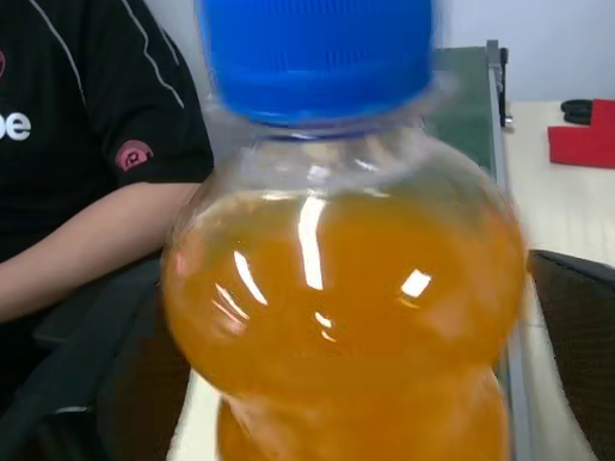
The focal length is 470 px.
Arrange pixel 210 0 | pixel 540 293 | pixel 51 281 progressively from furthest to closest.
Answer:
pixel 51 281 → pixel 540 293 → pixel 210 0

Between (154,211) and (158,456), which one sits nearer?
(158,456)

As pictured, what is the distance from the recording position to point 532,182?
420mm

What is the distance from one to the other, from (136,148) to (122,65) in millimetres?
98

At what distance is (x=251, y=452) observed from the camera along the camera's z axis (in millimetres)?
92

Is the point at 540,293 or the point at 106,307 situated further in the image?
the point at 540,293

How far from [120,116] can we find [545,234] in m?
0.447

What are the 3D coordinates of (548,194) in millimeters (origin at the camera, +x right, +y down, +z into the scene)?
(211, -32, 403)

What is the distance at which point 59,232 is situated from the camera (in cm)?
50.0

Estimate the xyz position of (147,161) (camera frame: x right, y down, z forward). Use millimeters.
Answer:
(-178, -77, 530)

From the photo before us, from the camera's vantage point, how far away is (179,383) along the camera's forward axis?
80 millimetres

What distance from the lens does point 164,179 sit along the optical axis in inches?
20.94

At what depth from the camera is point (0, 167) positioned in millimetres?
520

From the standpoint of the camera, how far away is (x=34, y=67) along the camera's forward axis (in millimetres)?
517

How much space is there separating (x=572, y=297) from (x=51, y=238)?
52.0 cm

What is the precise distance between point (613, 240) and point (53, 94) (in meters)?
0.564

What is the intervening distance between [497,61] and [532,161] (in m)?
0.120

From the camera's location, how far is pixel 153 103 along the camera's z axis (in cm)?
53.9

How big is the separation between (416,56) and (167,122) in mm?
524

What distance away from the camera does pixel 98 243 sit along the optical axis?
0.492 m

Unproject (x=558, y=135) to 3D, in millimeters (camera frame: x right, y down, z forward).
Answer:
(262, -100, 479)

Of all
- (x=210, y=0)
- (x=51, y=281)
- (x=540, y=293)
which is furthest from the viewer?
(x=51, y=281)

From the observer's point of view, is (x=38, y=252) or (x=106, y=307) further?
(x=38, y=252)
